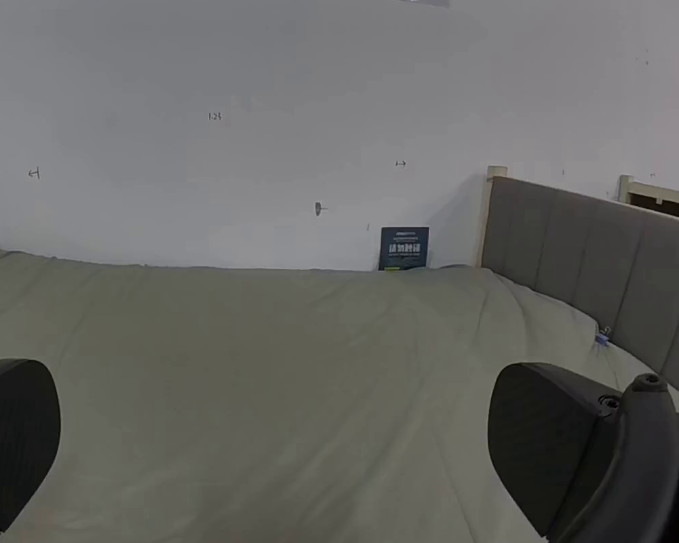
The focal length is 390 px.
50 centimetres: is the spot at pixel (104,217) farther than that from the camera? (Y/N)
Y
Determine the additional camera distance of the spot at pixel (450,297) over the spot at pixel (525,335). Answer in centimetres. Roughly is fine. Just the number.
22
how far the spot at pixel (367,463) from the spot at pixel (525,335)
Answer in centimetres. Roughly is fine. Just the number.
48
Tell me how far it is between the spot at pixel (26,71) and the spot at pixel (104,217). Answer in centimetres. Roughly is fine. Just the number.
59
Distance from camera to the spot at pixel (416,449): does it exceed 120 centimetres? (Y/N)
N
